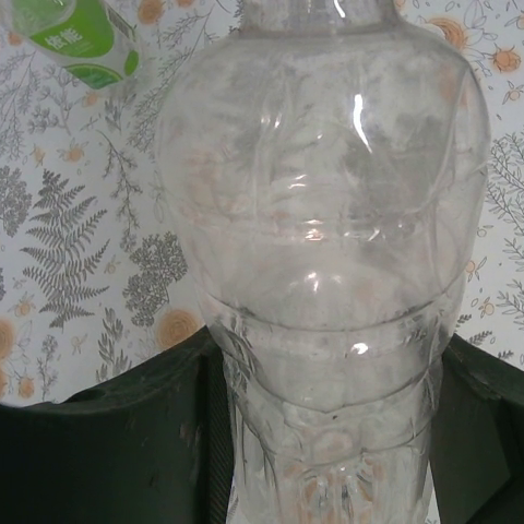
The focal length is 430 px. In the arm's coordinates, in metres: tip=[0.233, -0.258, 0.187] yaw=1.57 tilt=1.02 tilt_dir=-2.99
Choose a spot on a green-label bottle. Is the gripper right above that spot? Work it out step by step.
Green-label bottle: at (74, 37)
Where the gripper would land: (391, 318)
Error right in the picture ≈ -0.231 m
Error up in the picture ≈ 0.214 m
Picture right, in the arm's axes = (cos(yaw), sin(yaw)) = (cos(1.57), sin(1.57)) = (0.001, 1.000)
Picture up, in the arm's axes = (-sin(yaw), cos(yaw)) = (-1.000, 0.001)
Move = error right · picture right + error up · picture up = -0.231 · (0.001, 1.000) + 0.214 · (-1.000, 0.001) = (-0.214, -0.231) m
Goal = tip + move = (0.233, -0.258) + (-0.214, -0.231) = (0.019, -0.489) m
Distance to move = √((-0.214)² + (-0.231)²) = 0.315 m
Lined up (within 0.02 m)? 0.315 ≥ 0.02, so no
